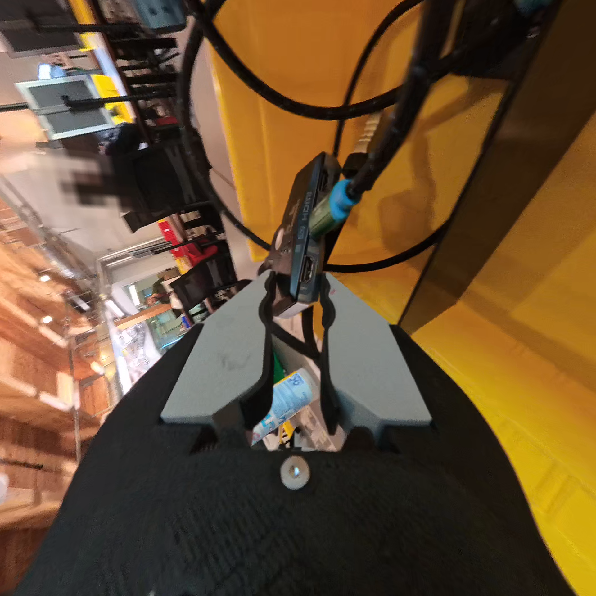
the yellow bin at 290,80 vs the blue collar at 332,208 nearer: the blue collar
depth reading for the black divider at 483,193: 3.5 inches
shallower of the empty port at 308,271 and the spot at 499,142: the spot at 499,142
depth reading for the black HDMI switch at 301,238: 5.1 inches
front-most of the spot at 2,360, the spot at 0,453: the spot at 0,453
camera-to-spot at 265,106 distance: 6.3 inches
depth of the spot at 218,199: 7.6 inches
